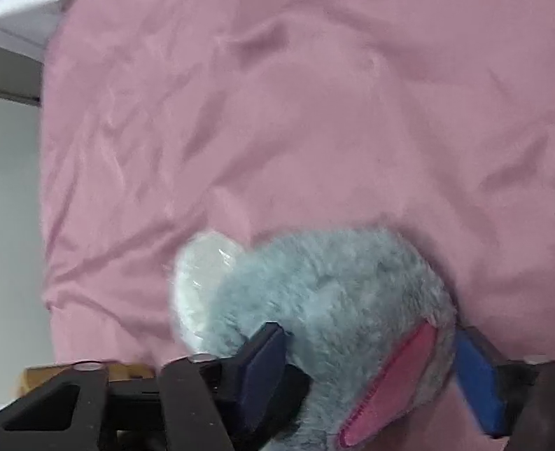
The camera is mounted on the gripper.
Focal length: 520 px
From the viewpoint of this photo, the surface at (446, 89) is 19.1 cm away.
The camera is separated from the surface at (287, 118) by 26.4 cm.
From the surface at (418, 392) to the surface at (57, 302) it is 41.9 cm.
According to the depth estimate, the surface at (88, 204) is 45.5 cm from the camera.
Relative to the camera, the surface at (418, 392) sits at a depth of 17.7 cm.
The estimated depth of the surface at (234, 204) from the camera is 29.1 cm.
